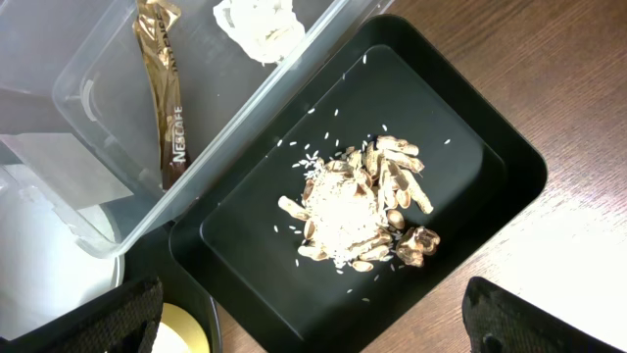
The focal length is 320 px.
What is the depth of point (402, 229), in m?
0.288
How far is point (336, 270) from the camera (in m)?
0.301
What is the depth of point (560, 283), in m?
0.283
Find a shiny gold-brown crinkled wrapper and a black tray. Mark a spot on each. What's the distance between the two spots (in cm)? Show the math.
Shiny gold-brown crinkled wrapper: pixel (168, 88), depth ≈ 27.4 cm
Black tray: pixel (509, 168), depth ≈ 27.5 cm
Difference in the image plane ≈ 30.5 cm
Depth difference = 27.5 − 27.4 = 0.1 cm
Straight-line distance = √(difference in the image plane² + depth difference²) = √(30.5² + 0.1²) = 30.5 cm
